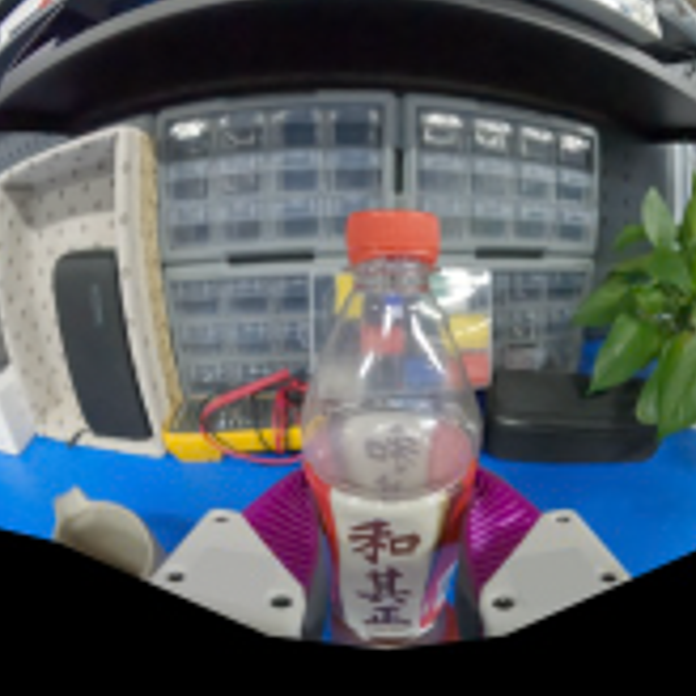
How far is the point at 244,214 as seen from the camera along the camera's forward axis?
0.378 metres

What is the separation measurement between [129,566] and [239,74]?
1.837 ft

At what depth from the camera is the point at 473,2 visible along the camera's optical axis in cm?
19.1

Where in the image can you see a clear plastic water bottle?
(388, 435)

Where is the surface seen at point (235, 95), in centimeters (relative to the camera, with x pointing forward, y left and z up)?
(45.3, 18.6, 37.8)

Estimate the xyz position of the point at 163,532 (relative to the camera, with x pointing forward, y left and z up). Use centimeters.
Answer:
(27.1, 17.0, -16.9)

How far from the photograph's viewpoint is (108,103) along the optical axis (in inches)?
15.30

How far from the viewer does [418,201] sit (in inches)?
15.02

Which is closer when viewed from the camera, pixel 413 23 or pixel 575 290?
pixel 413 23

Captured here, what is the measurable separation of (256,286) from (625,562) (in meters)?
0.465

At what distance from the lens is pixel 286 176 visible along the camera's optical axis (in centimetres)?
36.6

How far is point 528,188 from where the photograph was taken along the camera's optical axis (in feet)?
1.250

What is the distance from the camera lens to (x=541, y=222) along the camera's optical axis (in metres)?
0.397

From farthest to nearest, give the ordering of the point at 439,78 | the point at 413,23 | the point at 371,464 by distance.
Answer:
1. the point at 439,78
2. the point at 413,23
3. the point at 371,464

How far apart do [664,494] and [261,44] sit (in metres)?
0.640

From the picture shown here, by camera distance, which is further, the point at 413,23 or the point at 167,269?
the point at 167,269

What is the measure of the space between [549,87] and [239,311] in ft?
1.751

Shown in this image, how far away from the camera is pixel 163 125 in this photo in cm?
32.5
